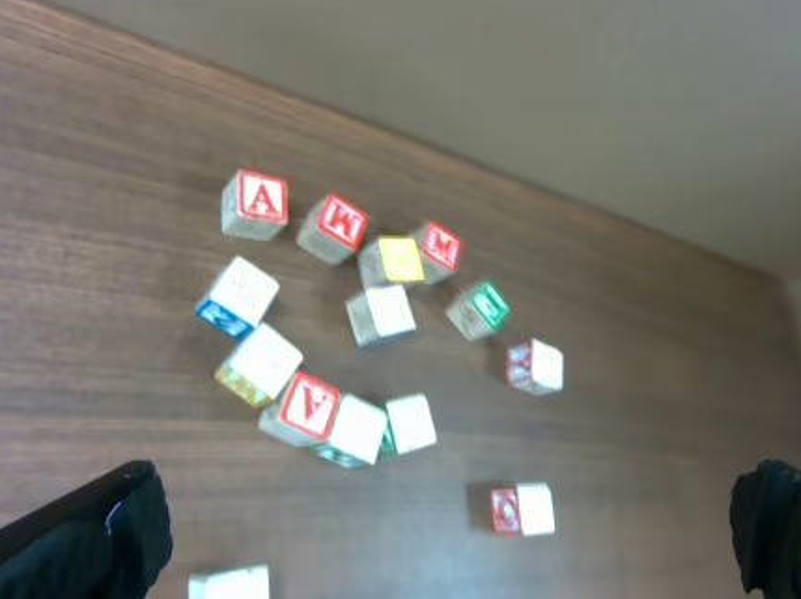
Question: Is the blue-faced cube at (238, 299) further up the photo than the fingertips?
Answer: Yes.

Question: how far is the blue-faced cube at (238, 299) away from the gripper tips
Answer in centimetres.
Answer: ~26.3 cm.

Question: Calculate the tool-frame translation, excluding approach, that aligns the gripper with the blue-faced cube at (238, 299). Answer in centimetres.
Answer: 12.1 cm left; 8.2 cm down.

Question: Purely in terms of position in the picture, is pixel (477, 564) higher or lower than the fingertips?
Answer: Lower.

